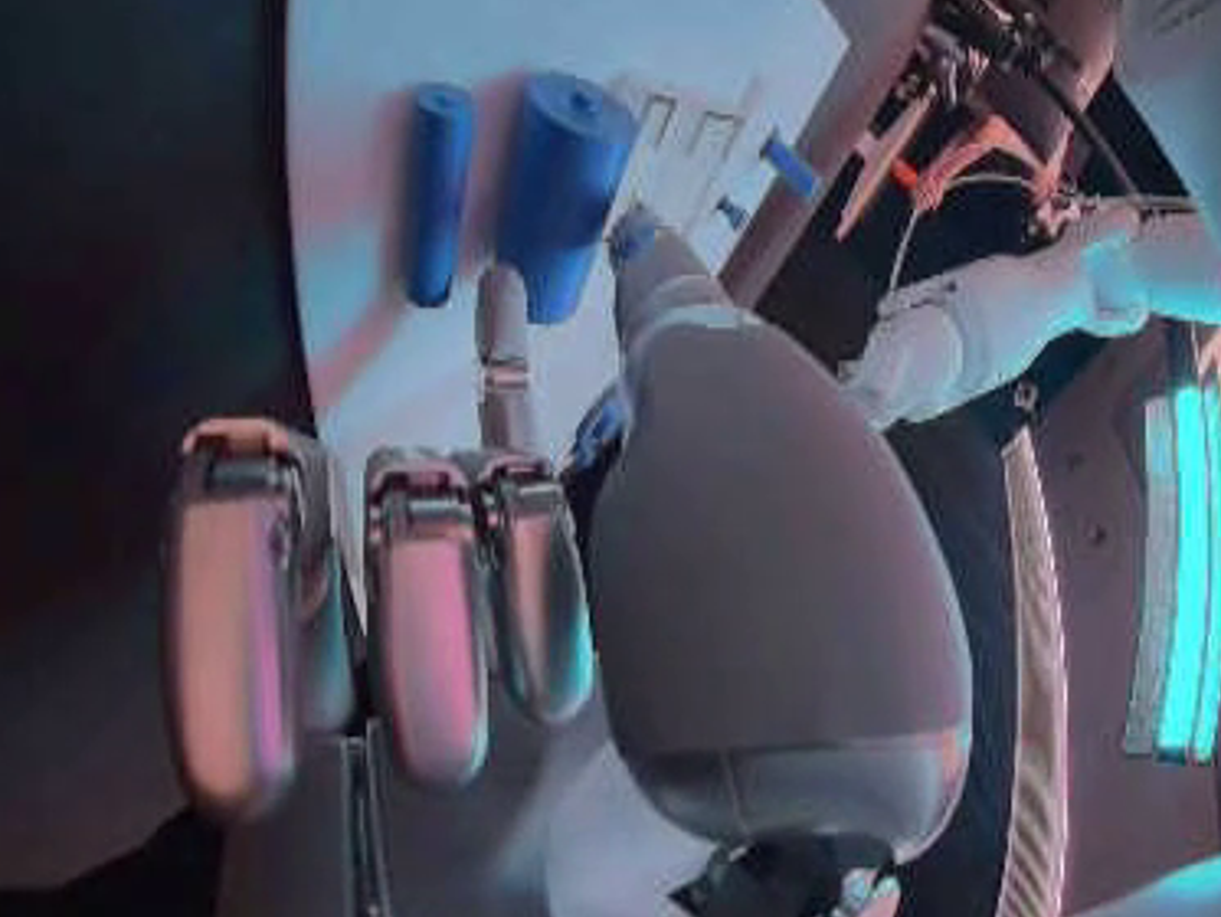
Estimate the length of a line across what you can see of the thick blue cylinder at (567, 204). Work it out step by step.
Real span ≈ 3.2 cm
Endpoints: (503, 183), (606, 217)
Apparent span = sqrt((606 - 503)^2 + (217 - 183)^2) = 108 px
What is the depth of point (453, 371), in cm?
18.0
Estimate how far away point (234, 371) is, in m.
0.097
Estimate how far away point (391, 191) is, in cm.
10.5
